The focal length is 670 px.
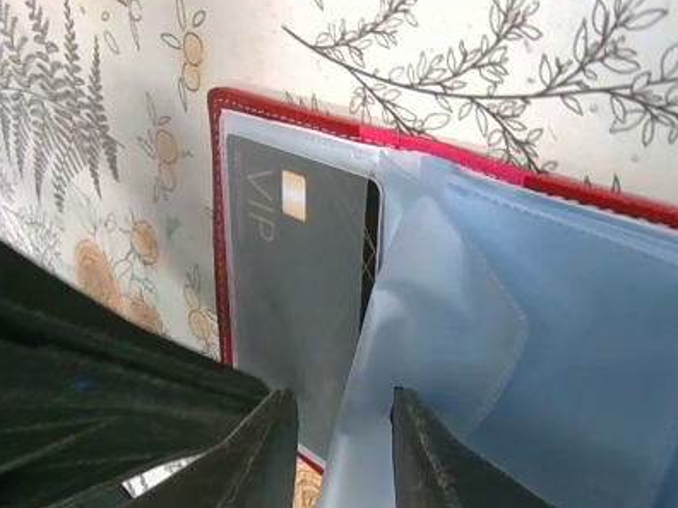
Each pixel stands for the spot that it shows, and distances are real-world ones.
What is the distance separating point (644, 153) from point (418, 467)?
63 millimetres

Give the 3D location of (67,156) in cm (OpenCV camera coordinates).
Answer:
(-11.0, -3.9, 27.9)

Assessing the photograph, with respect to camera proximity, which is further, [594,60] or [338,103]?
[338,103]

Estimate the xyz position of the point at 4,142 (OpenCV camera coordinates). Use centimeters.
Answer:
(-16.0, -5.3, 32.7)

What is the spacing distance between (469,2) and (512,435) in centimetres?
8.5

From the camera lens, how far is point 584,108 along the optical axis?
11.7 centimetres

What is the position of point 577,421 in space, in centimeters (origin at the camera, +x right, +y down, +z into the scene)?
(4.6, 3.2, 12.5)

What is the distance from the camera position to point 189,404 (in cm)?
15.8

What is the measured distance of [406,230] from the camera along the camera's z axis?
14.3 centimetres

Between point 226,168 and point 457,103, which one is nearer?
point 457,103

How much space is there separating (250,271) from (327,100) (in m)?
0.061

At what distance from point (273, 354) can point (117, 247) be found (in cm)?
10.1

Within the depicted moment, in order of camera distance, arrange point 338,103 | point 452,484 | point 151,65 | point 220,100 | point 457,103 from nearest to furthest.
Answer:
point 452,484 → point 457,103 → point 338,103 → point 220,100 → point 151,65

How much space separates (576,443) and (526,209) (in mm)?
46

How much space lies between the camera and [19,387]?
13.6 centimetres

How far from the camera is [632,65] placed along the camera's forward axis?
0.110m

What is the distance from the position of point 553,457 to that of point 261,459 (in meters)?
0.064

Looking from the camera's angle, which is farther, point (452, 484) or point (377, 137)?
point (377, 137)

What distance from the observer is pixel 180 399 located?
15.7 centimetres

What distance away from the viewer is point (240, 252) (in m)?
0.201

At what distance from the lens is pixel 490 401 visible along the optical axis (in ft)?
0.455

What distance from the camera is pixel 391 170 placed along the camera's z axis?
148mm

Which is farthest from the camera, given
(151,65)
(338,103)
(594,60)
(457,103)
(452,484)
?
(151,65)
